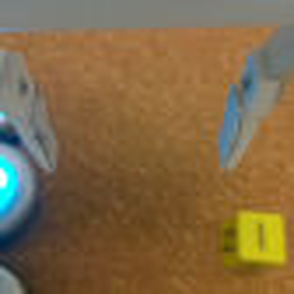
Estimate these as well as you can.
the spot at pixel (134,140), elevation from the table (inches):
0
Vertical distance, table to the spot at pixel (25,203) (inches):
1
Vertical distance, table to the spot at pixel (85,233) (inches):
0
